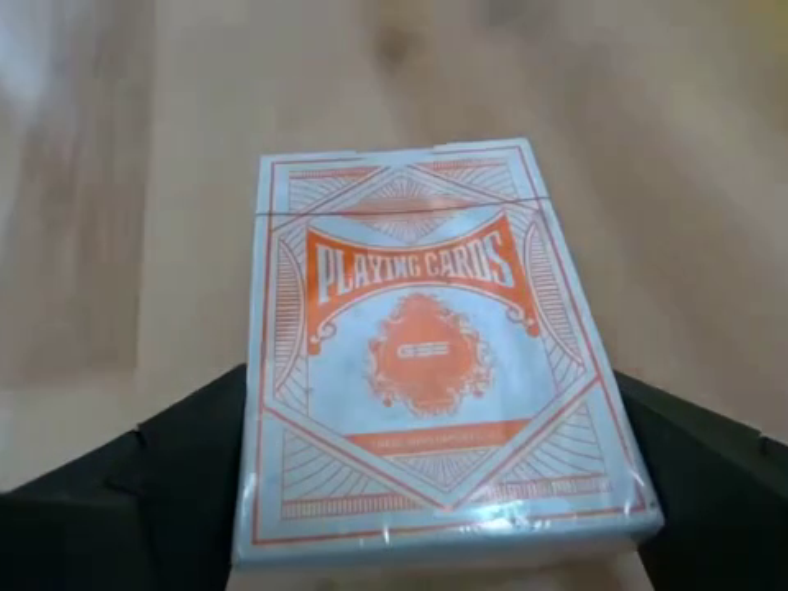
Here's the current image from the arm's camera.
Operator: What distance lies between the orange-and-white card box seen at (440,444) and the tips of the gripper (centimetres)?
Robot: approx 2.8 cm
